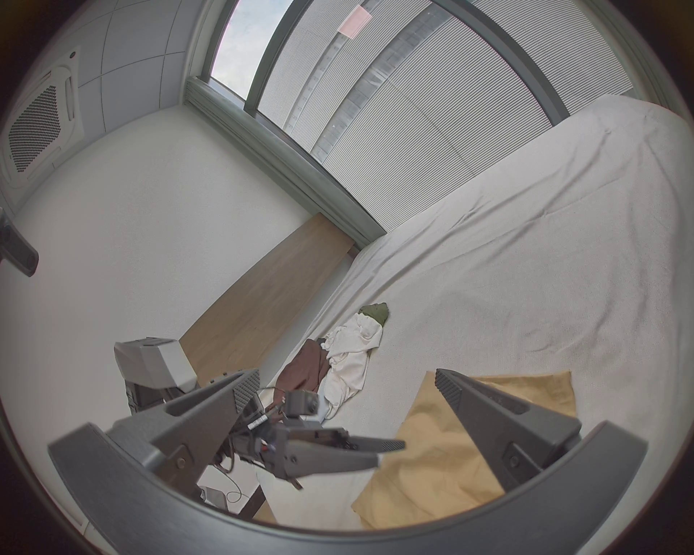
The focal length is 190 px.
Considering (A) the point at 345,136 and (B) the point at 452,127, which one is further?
(A) the point at 345,136

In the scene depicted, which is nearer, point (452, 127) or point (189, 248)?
point (452, 127)

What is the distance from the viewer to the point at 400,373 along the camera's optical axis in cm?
34.8

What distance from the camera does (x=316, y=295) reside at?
1.206 meters

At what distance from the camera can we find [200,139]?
111.1 centimetres

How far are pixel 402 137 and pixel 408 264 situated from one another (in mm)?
853

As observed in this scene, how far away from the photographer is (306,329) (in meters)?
1.079

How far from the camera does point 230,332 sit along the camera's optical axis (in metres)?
0.851

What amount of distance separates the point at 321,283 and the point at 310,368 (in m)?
0.728

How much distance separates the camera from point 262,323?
0.952 meters

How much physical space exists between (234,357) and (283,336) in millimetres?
288

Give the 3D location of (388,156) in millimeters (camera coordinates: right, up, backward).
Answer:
(269, 782, -1056)

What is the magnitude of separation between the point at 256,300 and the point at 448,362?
97.6 cm

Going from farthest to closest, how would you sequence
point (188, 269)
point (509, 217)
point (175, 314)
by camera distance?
point (188, 269) > point (175, 314) > point (509, 217)

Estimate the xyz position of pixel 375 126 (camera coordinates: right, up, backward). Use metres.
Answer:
(0.180, 0.944, -0.962)

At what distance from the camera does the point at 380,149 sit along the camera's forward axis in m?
1.047

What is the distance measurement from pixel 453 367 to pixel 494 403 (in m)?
0.275

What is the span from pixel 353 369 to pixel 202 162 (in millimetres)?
1707

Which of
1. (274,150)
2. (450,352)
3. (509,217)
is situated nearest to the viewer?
(450,352)

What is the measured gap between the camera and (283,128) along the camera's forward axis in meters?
1.225

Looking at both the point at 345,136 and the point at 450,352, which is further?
the point at 345,136

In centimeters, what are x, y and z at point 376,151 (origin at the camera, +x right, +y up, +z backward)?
(19.6, 82.6, -107.0)

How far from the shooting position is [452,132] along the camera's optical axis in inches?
31.08
